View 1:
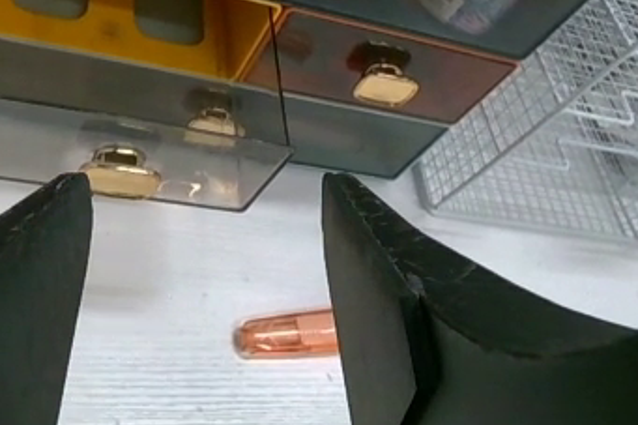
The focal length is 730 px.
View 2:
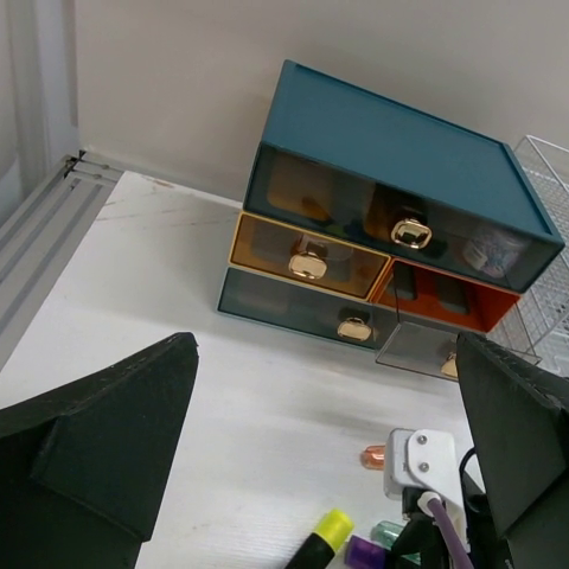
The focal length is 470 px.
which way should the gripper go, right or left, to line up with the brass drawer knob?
right
